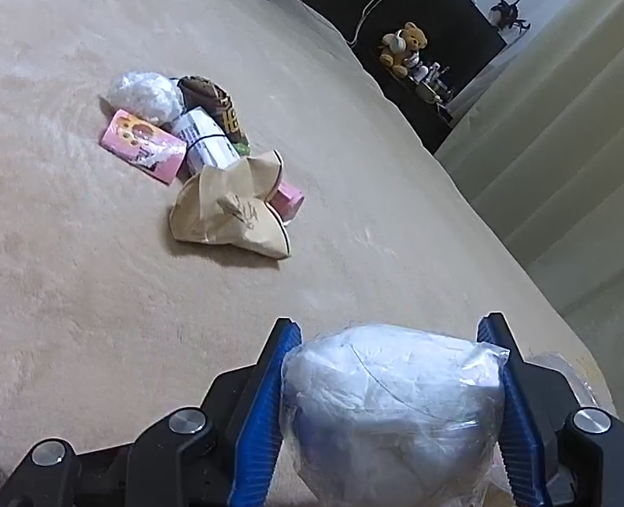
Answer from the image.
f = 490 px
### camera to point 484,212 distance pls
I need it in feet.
7

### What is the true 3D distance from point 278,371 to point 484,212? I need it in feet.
7

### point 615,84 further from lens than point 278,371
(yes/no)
Yes.

